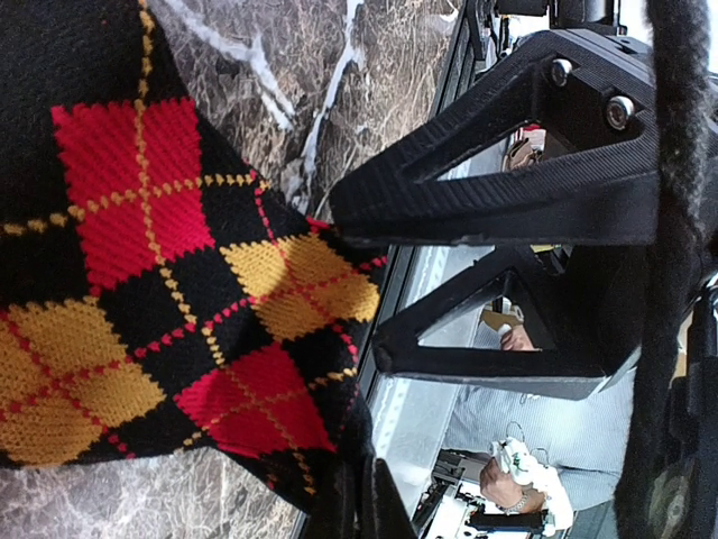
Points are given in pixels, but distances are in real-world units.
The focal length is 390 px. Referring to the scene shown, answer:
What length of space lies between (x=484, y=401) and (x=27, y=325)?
3.827 feet

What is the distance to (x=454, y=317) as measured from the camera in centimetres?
13.1

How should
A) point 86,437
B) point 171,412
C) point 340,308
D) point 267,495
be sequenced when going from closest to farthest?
point 86,437 < point 171,412 < point 340,308 < point 267,495

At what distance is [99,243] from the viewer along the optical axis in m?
0.060

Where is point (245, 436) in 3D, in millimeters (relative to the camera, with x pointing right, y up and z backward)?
(-28, -44, -95)

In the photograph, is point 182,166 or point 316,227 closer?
point 182,166

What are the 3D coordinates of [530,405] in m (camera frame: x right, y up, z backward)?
(0.530, -0.395, -1.002)

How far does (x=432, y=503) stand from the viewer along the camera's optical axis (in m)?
0.767

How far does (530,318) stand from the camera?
126 mm

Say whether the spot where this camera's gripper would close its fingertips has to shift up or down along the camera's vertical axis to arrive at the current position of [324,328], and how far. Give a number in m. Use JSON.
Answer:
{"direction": "up", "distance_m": 0.037}

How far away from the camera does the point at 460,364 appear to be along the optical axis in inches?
4.35

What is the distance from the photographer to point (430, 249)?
0.270 meters

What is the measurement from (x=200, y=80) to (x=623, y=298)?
13.1cm

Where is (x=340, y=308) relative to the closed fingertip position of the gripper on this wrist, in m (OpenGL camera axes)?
(-0.005, 0.042, -0.014)

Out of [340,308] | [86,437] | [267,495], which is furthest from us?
[267,495]

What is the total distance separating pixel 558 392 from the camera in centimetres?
10.9

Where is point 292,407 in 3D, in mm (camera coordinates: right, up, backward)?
(-15, -35, -95)

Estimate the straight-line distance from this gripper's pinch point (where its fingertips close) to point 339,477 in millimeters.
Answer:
17

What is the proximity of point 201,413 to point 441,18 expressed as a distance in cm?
27.5

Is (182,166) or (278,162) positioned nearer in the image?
(182,166)

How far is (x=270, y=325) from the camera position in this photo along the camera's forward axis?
10.2 cm

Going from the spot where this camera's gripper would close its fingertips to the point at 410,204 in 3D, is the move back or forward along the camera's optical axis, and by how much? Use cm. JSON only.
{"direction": "back", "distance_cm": 2.1}

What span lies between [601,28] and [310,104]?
0.345 meters

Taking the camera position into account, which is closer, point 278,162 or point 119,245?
point 119,245

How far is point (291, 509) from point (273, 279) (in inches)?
5.32

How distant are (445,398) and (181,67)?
0.530 m

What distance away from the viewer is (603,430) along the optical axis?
90.8 cm
